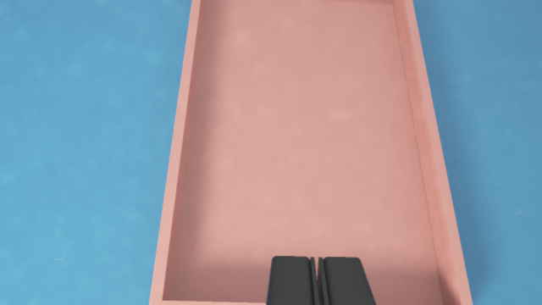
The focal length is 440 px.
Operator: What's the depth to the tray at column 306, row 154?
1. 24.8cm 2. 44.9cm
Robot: 1
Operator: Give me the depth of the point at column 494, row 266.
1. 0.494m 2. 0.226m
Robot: 2
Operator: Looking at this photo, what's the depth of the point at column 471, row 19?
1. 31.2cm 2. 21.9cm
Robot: 1
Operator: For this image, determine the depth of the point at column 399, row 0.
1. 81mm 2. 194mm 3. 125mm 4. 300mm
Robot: 4
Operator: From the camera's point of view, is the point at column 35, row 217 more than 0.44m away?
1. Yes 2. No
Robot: 2
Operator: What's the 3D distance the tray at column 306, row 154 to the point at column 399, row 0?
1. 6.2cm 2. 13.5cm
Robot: 2
